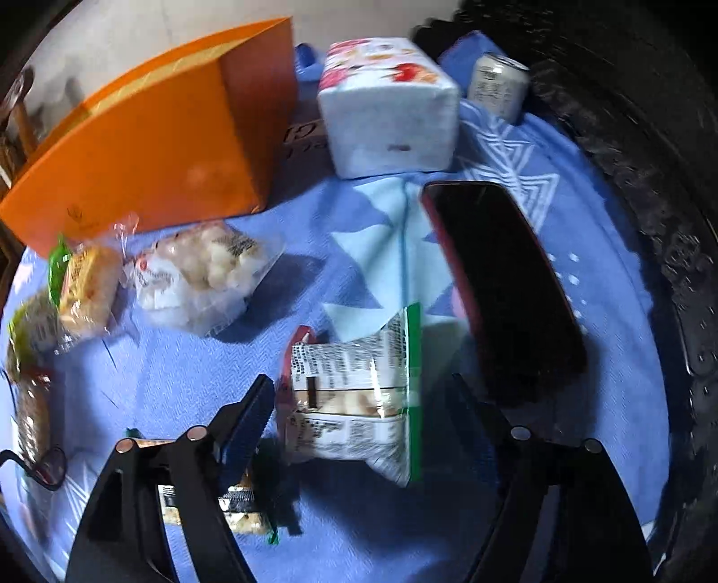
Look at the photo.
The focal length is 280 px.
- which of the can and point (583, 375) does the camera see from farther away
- The can.
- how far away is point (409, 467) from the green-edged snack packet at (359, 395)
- 3.5 centimetres.
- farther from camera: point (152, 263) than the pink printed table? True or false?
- I don't see any pink printed table in this image.
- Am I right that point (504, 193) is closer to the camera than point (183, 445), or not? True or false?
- False.
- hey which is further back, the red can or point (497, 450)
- The camera can't see the red can from here.
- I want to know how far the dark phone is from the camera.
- 15.3 centimetres.
